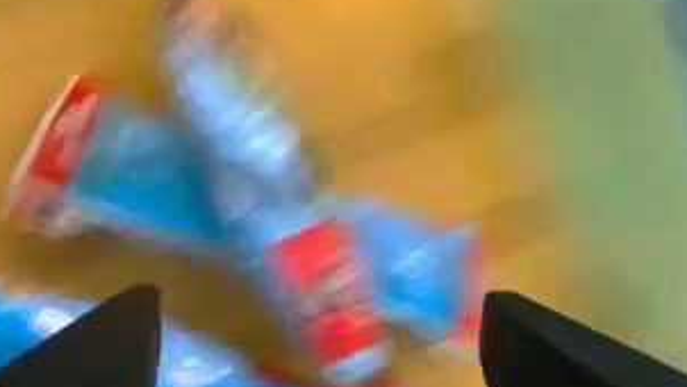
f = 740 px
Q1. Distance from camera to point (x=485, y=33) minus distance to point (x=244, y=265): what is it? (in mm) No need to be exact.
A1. By about 61 millimetres.

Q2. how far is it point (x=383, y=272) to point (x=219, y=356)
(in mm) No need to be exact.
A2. Best guess: 49 millimetres.

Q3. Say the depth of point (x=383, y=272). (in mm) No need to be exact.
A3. I'd say 200 millimetres.

